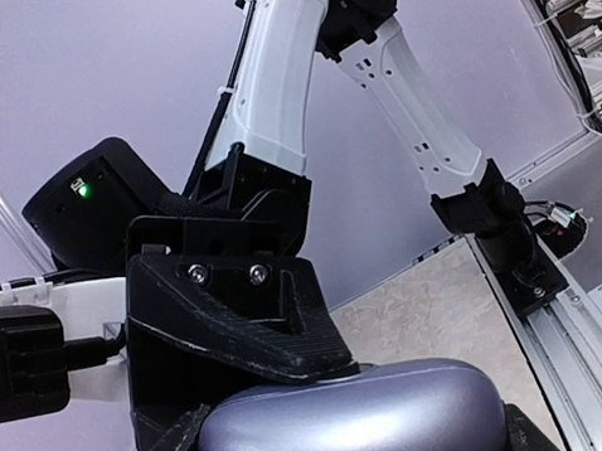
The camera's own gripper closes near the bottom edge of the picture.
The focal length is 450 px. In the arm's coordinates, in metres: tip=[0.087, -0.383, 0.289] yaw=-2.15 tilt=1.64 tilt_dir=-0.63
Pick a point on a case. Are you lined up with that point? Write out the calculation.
Case: at (355, 432)
Going straight down, the gripper lands at: (349, 432)
Error right in the picture ≈ 0.012 m
Error up in the picture ≈ -0.016 m
Picture right, in the arm's axes = (cos(yaw), sin(yaw)) = (cos(-2.15), sin(-2.15)) = (-0.547, -0.837)
Picture up, in the arm's axes = (-sin(yaw), cos(yaw)) = (0.837, -0.547)
Move = error right × picture right + error up × picture up = 0.012 × (-0.547, -0.837) + (-0.016) × (0.837, -0.547) = (-0.020, -0.001) m
Target = tip + move = (0.087, -0.383) + (-0.020, -0.001) = (0.067, -0.384) m
Distance to move = √((-0.020)² + (-0.001)²) = 0.02002 m
Lined up (within 0.02 m)? 0.02002 ≥ 0.02, so no
